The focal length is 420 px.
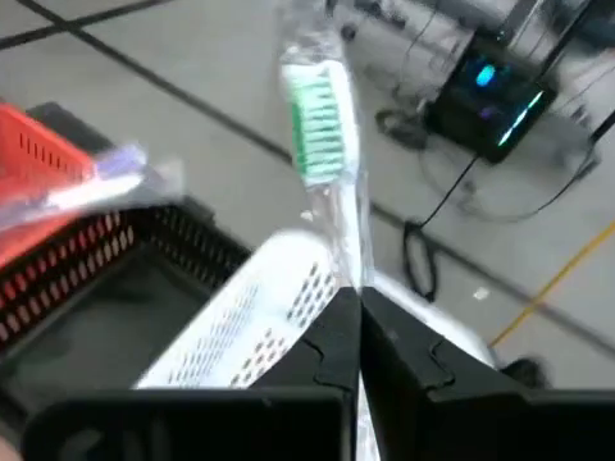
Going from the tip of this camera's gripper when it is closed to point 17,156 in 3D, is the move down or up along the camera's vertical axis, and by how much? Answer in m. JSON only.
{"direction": "up", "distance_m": 0.073}

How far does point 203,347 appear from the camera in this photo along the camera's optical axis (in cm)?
20.1

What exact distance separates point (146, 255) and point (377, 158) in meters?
1.729

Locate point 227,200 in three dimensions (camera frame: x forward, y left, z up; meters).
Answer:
(1.518, 0.292, 0.110)

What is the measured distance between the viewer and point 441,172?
2013 mm

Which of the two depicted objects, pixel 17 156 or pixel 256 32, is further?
pixel 256 32

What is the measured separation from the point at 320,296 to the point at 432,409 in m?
0.206

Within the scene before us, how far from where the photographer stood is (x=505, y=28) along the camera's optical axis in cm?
207.8

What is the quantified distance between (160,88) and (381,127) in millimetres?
1072

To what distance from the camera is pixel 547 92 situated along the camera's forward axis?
1915 millimetres

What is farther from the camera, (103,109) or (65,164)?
(103,109)

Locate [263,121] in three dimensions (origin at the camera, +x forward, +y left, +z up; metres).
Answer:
(1.887, 0.200, 0.497)

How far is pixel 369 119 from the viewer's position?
2.145 m

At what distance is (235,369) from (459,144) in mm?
2255

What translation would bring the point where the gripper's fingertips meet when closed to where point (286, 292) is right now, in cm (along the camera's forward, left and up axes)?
(14.3, 2.5, -1.9)

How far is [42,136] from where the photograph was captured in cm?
28.6

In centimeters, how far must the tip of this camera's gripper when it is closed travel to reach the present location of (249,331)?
13.9

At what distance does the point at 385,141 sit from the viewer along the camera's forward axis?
2.048 metres

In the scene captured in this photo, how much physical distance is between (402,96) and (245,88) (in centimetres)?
95.3

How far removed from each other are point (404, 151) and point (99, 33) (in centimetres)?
155.4

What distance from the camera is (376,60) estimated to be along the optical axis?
2.604 m

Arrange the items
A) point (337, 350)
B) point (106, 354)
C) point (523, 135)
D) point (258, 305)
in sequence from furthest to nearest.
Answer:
point (523, 135), point (106, 354), point (258, 305), point (337, 350)

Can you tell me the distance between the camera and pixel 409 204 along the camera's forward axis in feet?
5.856

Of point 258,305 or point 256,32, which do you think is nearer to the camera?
point 258,305

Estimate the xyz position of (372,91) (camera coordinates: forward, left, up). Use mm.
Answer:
(2345, -367, 789)

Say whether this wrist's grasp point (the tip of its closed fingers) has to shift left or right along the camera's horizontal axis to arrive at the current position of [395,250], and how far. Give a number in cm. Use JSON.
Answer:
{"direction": "right", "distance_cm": 32.0}

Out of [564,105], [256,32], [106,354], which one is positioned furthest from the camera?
[564,105]
